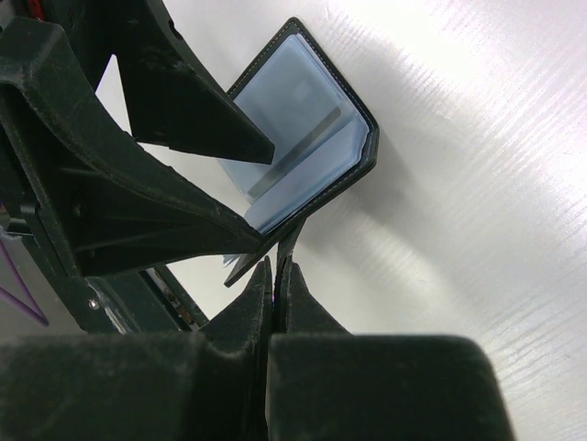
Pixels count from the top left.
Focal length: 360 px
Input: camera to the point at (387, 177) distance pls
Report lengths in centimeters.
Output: 21.1
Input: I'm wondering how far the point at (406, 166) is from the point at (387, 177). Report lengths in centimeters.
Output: 1.3
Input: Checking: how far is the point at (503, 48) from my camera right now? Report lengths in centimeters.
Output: 17.4
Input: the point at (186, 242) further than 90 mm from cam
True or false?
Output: true
